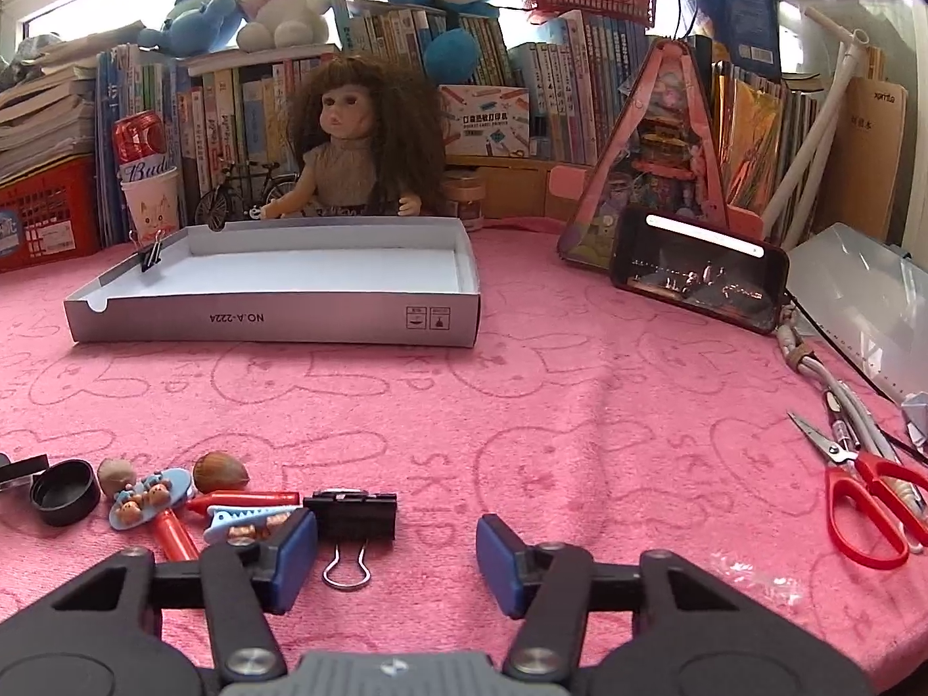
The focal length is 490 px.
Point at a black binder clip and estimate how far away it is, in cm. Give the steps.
Pixel: (351, 515)
Endpoints: (350, 489), (350, 591)
Size in the image = 591 - 489 = 102 px
True size ~ 3.6 cm
Distance = focal length * true size / size in the image = 490 * 3.6 / 102 = 17.3 cm
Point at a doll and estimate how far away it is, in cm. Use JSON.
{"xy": [360, 142], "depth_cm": 49.1}
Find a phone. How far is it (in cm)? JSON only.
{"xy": [702, 274], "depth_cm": 36.2}
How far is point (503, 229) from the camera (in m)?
0.587
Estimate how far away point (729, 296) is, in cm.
35.0
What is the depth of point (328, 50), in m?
0.508
